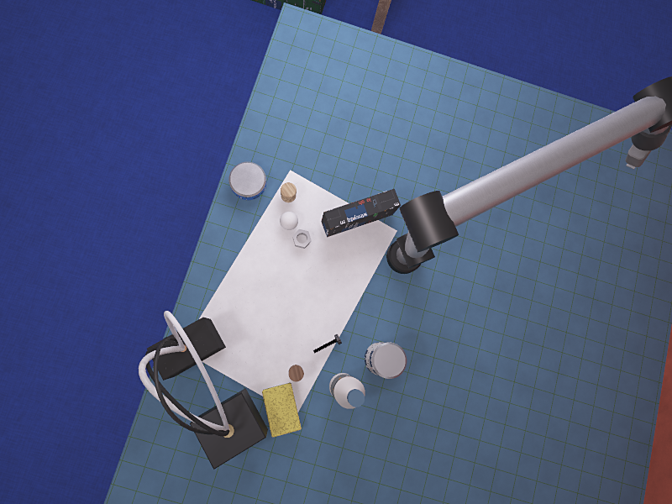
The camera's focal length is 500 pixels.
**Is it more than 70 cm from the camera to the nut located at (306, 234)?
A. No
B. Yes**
B.

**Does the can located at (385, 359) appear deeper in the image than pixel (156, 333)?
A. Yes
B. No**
B.

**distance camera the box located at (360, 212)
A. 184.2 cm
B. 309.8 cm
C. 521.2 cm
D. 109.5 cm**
D.

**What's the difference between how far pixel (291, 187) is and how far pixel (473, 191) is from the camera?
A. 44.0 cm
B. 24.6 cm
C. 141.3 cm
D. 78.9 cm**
A.

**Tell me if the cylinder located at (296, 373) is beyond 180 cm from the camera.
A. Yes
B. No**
B.

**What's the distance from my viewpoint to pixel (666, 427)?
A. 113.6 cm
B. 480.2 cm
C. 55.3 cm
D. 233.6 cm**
A.

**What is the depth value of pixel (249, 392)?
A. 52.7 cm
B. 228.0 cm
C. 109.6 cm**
C.

